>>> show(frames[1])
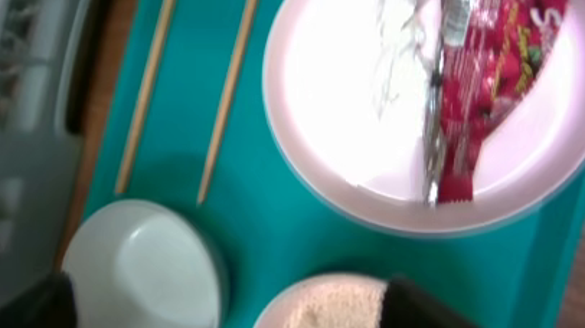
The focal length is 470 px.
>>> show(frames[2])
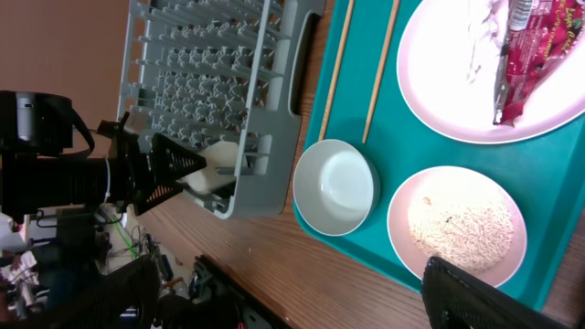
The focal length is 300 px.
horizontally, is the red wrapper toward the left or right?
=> right
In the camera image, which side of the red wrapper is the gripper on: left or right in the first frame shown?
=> left
